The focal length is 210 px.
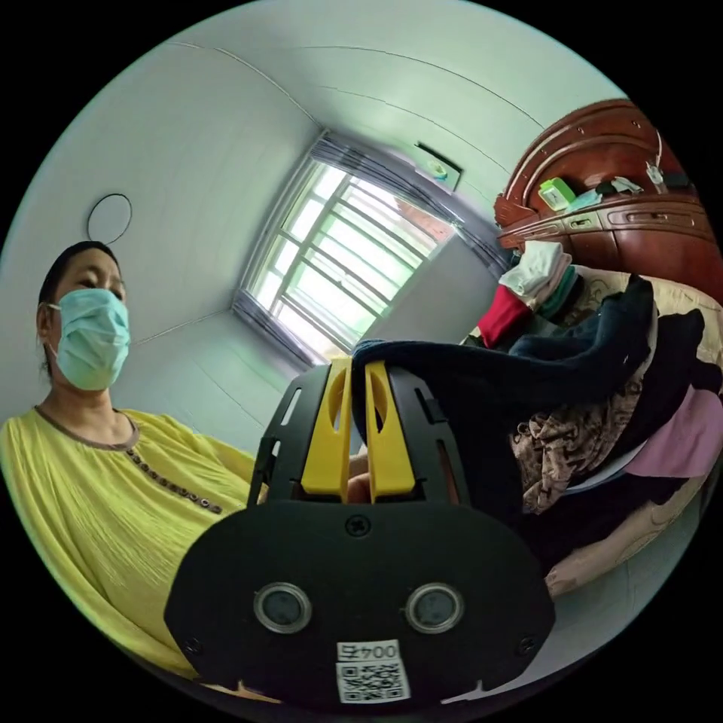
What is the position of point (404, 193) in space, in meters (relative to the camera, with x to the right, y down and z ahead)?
(0.458, -1.907, 1.803)

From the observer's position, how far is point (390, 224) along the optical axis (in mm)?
2227

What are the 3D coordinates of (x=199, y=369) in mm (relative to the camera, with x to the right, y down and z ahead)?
(-2266, 29, 2384)

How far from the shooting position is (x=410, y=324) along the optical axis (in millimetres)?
2506

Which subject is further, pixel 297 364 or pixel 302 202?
pixel 297 364

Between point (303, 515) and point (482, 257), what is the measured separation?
2488 millimetres

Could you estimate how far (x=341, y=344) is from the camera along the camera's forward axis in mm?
3151

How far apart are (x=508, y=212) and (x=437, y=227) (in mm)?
941

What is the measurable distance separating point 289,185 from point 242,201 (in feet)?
2.315

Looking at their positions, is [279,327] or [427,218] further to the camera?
[279,327]

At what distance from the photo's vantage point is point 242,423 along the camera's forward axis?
2.442 metres

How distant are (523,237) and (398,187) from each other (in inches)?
56.66

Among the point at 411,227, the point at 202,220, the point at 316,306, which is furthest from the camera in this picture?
the point at 316,306

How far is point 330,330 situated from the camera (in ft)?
10.175

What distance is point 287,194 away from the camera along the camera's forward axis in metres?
2.120

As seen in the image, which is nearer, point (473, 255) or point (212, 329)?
point (473, 255)

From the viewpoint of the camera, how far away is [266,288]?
3083mm

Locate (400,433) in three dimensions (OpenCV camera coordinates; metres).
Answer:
(0.014, 0.025, 0.076)

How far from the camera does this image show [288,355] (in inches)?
137.42

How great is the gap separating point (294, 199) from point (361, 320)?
6.454ft

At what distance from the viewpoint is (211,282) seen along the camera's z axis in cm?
234.8

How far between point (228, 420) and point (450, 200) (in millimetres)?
3704

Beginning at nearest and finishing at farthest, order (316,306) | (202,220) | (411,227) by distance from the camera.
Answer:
(202,220) → (411,227) → (316,306)
